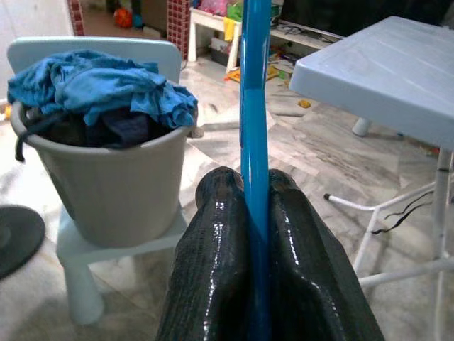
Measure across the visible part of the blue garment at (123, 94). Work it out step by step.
Real span ≈ 31.4 cm
Opposite edges: (17, 73), (193, 108)
Span in pixels = √((193 − 17)² + (108 − 73)²) = 179 px
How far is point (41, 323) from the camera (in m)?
0.775
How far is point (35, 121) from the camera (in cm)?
46.1
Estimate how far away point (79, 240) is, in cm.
63.6
